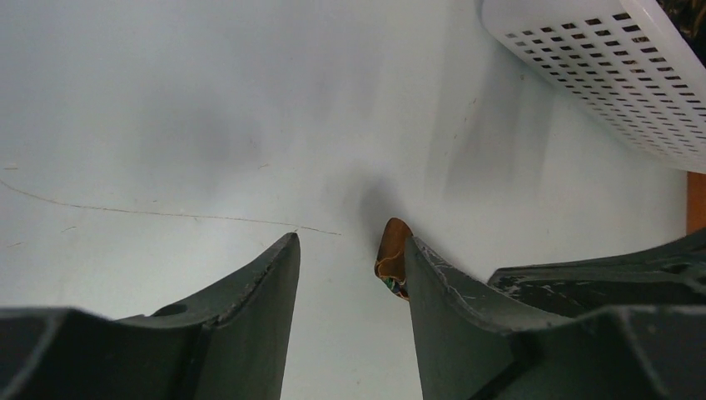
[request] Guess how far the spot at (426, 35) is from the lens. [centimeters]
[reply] 22.8 cm
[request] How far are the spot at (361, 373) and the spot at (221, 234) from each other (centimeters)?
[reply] 11.8 cm
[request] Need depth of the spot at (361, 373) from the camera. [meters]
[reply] 0.213 m
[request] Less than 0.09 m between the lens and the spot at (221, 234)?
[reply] no
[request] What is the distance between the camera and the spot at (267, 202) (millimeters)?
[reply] 182 mm
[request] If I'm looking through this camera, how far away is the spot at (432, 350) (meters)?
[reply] 0.093 m
